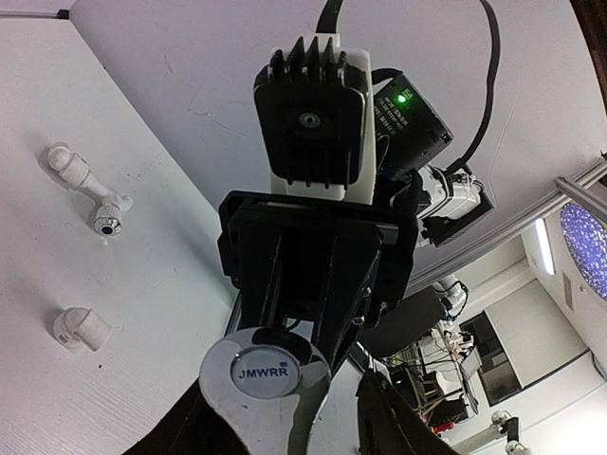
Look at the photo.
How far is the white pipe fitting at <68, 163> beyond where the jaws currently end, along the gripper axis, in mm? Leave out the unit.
275

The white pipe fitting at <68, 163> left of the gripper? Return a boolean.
true

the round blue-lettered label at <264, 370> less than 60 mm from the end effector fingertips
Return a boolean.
true

